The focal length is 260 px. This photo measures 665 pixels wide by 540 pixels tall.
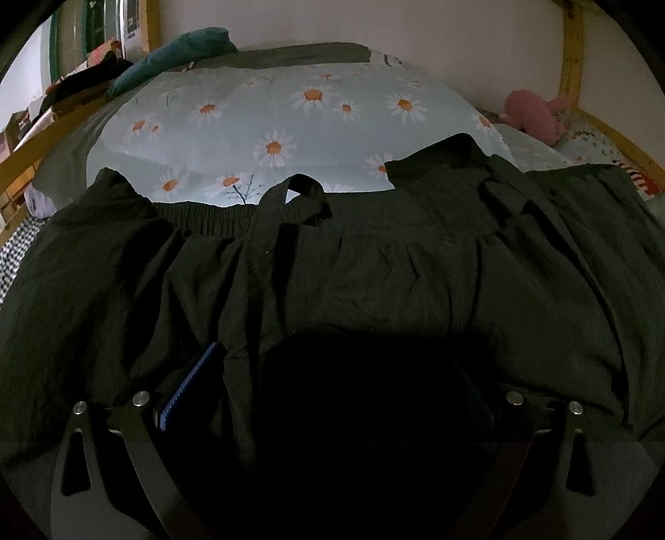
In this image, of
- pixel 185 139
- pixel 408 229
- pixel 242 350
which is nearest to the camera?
pixel 242 350

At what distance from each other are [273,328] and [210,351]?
38 mm

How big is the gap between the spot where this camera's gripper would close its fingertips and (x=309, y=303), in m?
0.024

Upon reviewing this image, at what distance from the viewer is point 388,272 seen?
0.479 feet

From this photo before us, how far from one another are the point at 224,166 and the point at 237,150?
0.094 ft

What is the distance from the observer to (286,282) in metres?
0.143

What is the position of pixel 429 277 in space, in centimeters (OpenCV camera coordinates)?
(6.2, -0.1, 14.4)

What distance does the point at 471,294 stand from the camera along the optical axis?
0.456 feet

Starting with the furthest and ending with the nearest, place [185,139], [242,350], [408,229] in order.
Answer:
[185,139] > [408,229] > [242,350]

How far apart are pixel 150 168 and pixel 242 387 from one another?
36.4 cm

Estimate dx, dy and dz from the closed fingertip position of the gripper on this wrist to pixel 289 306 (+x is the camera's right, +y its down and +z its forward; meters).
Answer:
(-0.020, -0.019, 0.007)

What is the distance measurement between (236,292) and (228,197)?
0.582 feet

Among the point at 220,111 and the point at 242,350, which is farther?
the point at 220,111

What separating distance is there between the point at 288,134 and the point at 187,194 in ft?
0.514

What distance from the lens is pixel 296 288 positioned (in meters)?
0.143

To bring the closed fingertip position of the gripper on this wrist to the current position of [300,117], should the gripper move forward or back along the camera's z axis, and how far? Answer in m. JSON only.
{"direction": "forward", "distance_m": 0.172}

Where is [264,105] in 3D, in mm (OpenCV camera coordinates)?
(-91, -255, 298)

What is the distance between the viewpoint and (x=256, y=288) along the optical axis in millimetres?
134

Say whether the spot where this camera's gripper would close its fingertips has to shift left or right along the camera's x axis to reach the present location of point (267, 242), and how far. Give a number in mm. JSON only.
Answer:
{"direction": "left", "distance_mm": 35}

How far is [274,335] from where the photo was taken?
0.128 meters

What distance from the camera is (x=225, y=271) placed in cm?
13.7

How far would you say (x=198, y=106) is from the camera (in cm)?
28.9

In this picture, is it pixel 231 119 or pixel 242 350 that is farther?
pixel 231 119

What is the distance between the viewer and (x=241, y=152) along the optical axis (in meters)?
0.294

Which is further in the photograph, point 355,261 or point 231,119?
point 231,119

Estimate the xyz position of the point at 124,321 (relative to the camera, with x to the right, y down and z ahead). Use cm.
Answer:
(-11.3, 2.4, 10.6)

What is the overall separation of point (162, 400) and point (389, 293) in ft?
0.403
